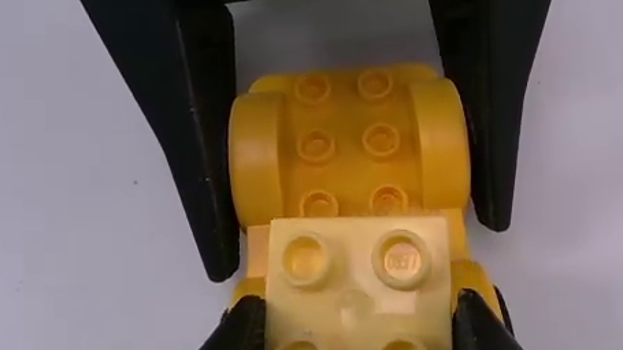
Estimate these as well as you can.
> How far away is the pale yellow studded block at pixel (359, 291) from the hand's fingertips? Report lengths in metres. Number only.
0.011
